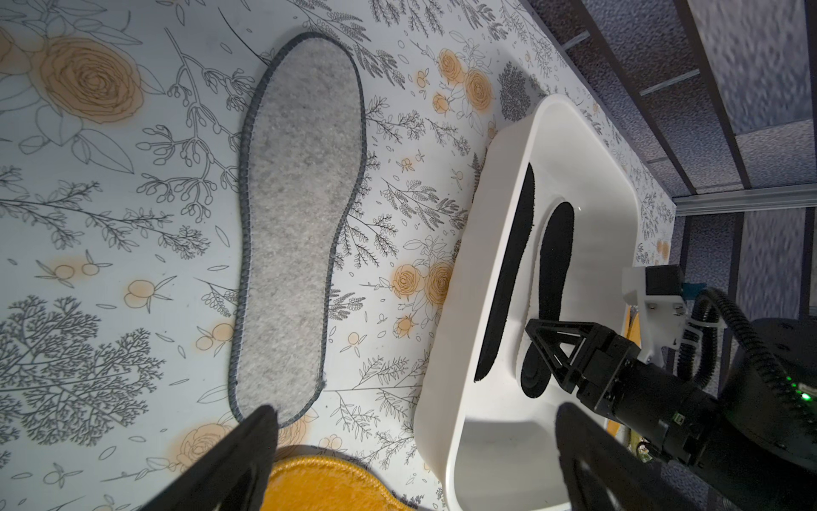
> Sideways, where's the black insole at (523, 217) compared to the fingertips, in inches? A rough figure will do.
5 in to the right
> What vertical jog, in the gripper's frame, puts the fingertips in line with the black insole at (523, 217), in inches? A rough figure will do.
1 in down
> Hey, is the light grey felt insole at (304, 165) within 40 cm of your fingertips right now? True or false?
True
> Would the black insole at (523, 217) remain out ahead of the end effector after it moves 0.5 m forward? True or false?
False
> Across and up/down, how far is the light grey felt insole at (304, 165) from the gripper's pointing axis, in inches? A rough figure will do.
3 in to the left; 2 in up
